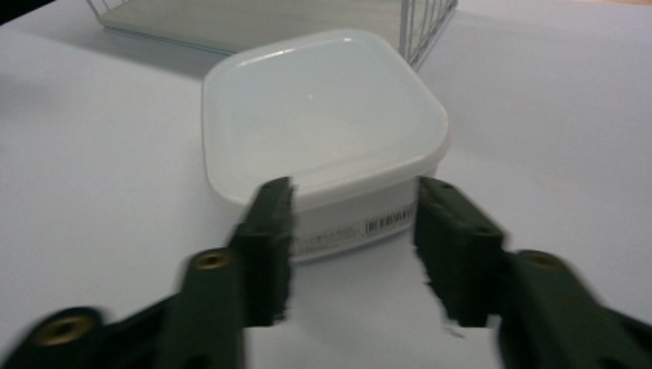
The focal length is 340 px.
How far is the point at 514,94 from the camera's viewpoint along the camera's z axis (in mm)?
252

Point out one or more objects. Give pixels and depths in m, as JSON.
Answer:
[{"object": "container", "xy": [323, 116], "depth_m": 0.163}]

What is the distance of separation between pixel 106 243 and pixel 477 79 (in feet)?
0.965

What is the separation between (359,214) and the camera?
0.516 feet

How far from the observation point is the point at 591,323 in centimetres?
5.2

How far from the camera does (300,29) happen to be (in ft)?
1.057

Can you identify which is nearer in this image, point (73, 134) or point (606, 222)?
point (606, 222)

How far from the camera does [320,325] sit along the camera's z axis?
0.537 feet

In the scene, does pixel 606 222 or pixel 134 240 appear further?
pixel 134 240

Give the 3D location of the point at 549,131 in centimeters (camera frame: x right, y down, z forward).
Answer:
(15.1, -3.6, 22.4)

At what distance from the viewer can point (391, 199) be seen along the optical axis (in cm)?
15.5

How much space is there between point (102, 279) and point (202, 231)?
0.202 feet

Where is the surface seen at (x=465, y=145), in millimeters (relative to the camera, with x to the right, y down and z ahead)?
(94, -26, 226)

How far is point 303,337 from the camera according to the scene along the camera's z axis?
0.528 ft

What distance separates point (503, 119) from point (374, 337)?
17.6 centimetres

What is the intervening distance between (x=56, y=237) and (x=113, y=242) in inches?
1.68

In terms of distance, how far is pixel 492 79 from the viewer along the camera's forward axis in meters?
0.267

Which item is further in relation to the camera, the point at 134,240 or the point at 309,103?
the point at 134,240
